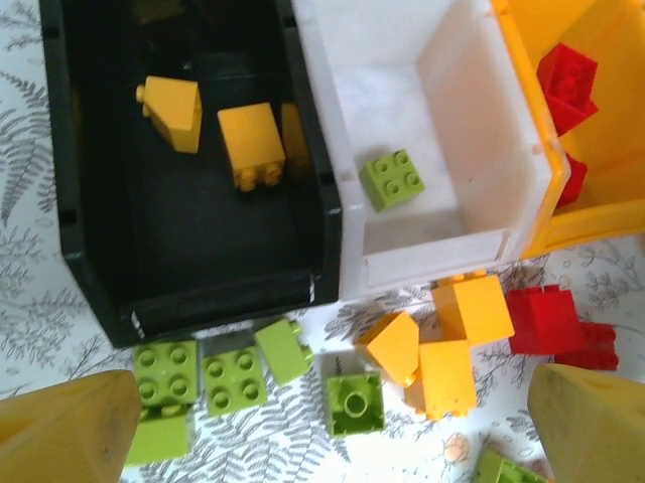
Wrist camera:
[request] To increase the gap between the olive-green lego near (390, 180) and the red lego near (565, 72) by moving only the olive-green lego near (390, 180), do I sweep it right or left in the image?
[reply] Left
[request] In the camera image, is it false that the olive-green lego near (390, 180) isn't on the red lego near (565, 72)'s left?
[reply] Yes
